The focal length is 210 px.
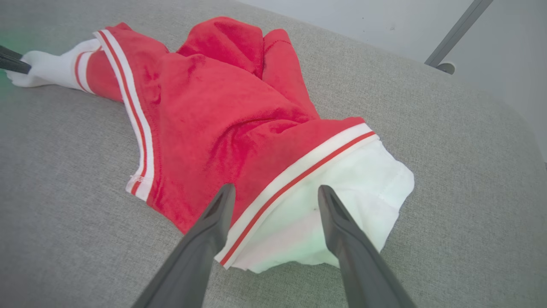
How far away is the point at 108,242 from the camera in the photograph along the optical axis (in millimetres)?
168

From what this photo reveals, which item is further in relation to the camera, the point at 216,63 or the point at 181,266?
the point at 216,63

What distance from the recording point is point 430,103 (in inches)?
10.45

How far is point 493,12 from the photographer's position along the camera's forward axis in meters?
0.347

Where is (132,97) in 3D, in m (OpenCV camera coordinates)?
(-0.119, -0.048, 0.177)

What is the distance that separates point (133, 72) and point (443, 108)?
1.157 feet

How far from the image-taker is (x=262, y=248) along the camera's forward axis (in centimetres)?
15.1

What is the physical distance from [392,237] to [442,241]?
50 millimetres

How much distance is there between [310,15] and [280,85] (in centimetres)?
35.4

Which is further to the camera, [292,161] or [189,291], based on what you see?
[292,161]

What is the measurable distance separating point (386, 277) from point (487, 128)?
325 mm

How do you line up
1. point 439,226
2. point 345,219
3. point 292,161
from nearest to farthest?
point 345,219 → point 292,161 → point 439,226

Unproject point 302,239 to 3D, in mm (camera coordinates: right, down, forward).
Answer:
(21, 58, 142)

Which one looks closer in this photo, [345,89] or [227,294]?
[227,294]

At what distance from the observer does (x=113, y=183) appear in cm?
18.6

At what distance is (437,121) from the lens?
25.1cm

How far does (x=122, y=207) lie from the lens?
0.586 ft

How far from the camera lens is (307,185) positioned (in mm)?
146

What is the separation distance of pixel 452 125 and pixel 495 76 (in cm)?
34.7

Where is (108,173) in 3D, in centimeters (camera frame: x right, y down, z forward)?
(-14.9, 1.8, 18.9)

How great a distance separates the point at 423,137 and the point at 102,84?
1.125 ft

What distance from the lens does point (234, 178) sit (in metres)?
0.155

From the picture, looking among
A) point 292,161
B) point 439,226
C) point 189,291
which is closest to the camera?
point 189,291
